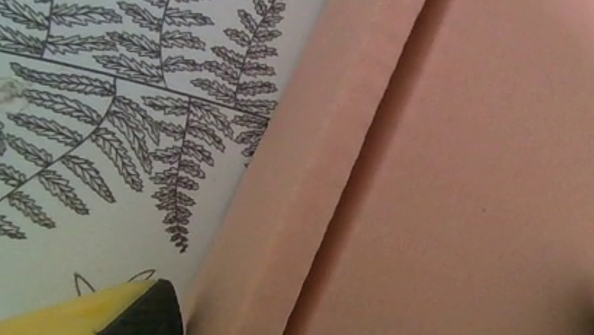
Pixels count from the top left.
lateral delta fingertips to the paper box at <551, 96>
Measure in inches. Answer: Right: 1.0 inches
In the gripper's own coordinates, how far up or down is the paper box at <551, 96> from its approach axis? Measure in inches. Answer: Up: 1.3 inches
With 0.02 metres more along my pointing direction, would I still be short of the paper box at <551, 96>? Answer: No
